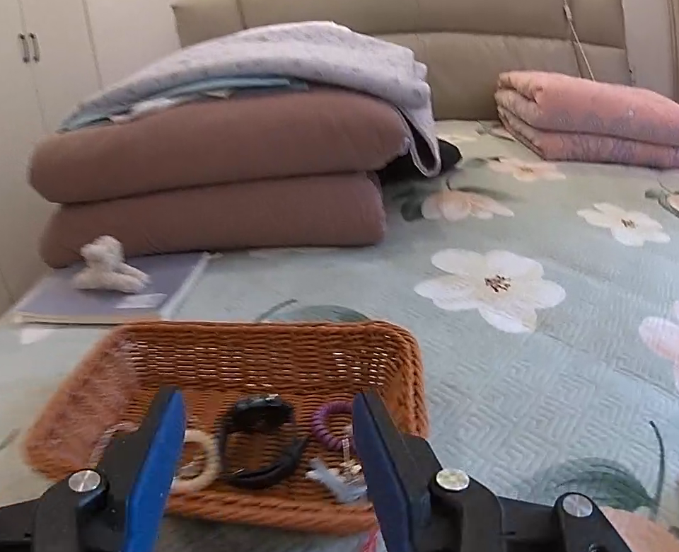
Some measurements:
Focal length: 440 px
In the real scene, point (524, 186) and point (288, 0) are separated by 45.1 in, point to point.
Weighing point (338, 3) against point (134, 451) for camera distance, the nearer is point (134, 451).
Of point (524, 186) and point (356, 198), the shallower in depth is point (356, 198).
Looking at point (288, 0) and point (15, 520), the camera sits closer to point (15, 520).
